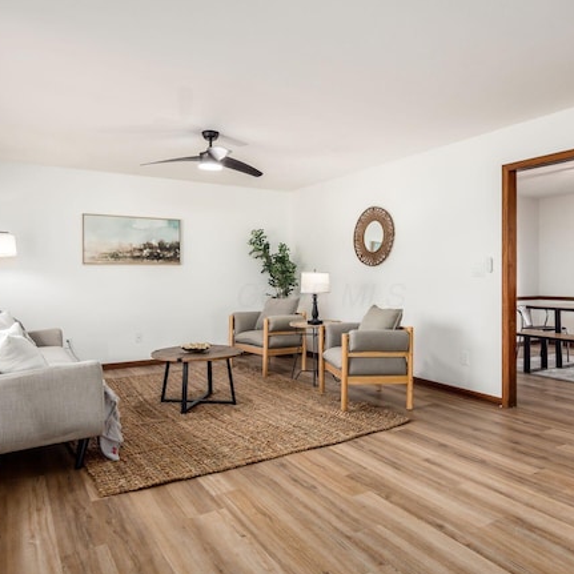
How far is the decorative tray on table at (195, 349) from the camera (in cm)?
427.7
